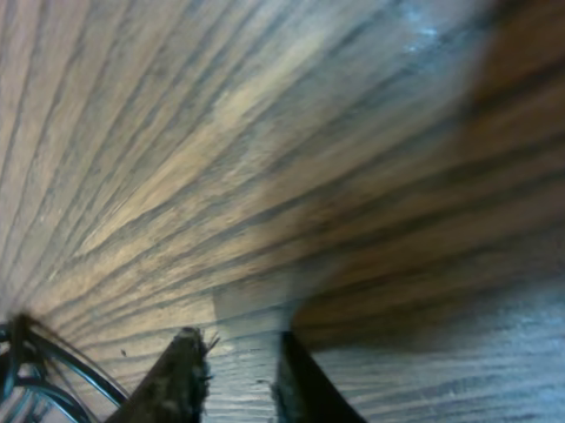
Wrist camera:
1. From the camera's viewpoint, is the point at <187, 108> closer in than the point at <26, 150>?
yes
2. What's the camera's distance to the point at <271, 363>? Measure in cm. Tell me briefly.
The camera sees the point at <271, 363> at a depth of 10.7cm.
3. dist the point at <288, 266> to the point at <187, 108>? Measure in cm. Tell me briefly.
Between the point at <288, 266> and the point at <187, 108>, the distance is 4.0cm.
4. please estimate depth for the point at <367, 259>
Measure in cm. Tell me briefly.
The point at <367, 259> appears at a camera distance of 7.5cm.
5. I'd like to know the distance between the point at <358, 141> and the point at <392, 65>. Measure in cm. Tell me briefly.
The 3D distance between the point at <358, 141> and the point at <392, 65> comes to 1.3cm.
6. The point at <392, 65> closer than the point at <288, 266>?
yes
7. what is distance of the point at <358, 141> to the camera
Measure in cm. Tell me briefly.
The distance from the camera to the point at <358, 141> is 6.4cm.
